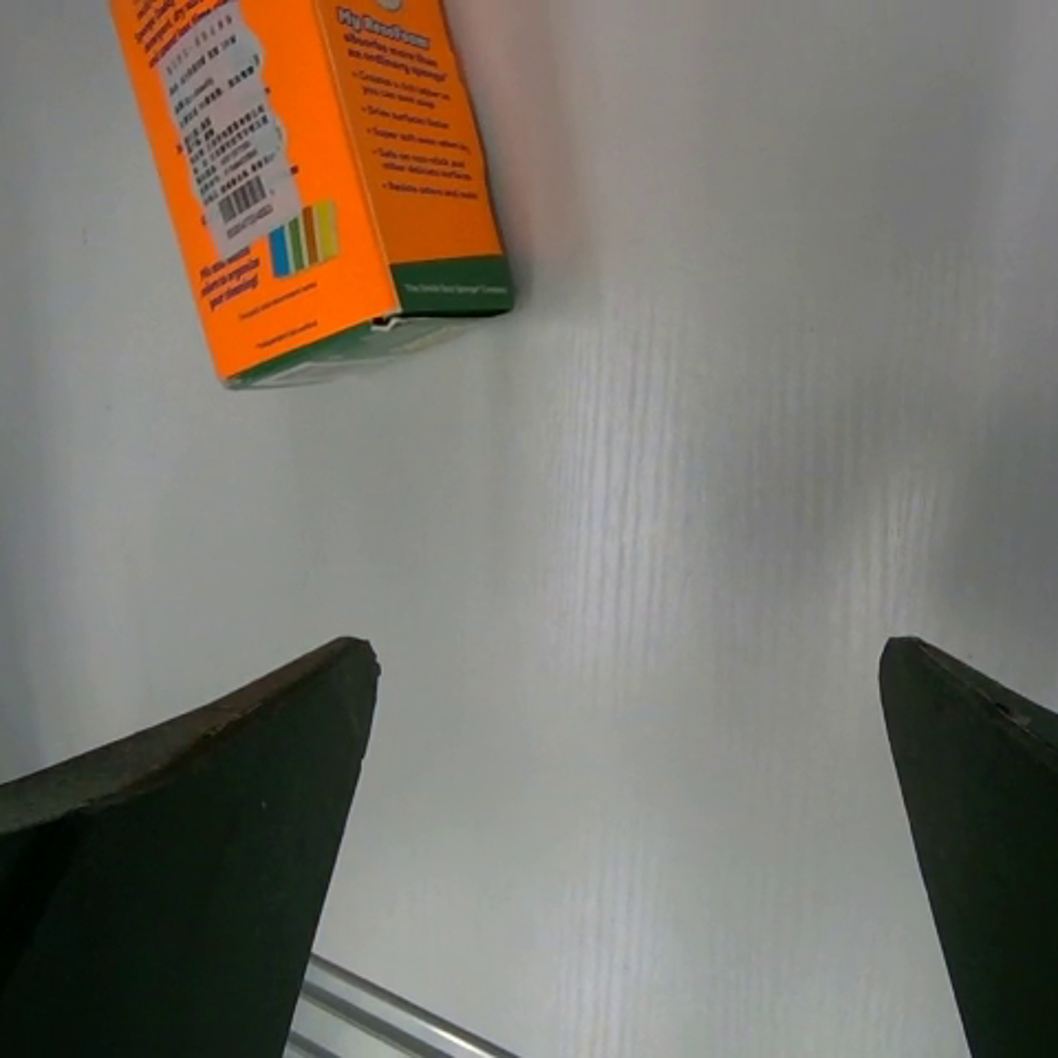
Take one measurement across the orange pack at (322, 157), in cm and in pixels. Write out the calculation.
Physical size ≈ 8.2 cm
Endpoints: (169, 203), (473, 113)
Size in the image = √((473 - 169)² + (203 - 113)²) = 317 px
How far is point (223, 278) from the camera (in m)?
0.22
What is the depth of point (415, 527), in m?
0.27
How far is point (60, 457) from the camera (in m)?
0.35
